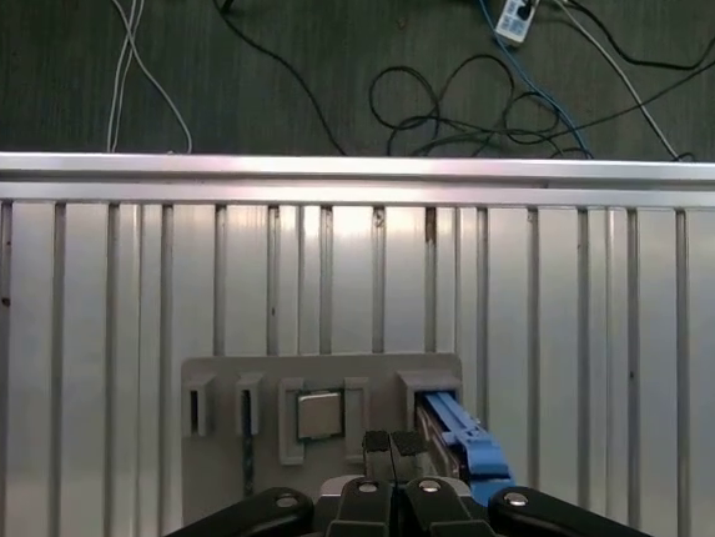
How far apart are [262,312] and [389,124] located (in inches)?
37.36

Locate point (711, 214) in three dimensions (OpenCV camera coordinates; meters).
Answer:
(0.282, -0.043, 0.389)

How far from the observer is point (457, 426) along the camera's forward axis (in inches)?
10.23

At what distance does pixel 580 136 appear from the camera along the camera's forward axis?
1248 mm

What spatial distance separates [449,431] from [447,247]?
16.2cm

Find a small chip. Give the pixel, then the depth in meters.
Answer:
(320,416), 0.357 meters

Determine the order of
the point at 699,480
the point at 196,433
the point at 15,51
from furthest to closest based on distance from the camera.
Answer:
the point at 15,51 > the point at 699,480 > the point at 196,433

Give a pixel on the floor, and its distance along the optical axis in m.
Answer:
(461,83), 1.236 m

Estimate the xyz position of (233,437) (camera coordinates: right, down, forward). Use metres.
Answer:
(-0.090, 0.123, 0.360)

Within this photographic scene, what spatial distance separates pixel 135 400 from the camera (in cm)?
36.9

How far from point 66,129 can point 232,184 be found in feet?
3.474

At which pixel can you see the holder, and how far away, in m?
(225, 376), 0.363 m

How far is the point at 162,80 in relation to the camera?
120.6cm

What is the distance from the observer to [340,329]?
1.233 feet

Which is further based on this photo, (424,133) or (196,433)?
(424,133)

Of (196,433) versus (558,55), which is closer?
(196,433)

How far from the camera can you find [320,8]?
48.15 inches

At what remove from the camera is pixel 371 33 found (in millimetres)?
1227

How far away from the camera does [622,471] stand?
0.383 meters

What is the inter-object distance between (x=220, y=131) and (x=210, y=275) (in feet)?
3.043
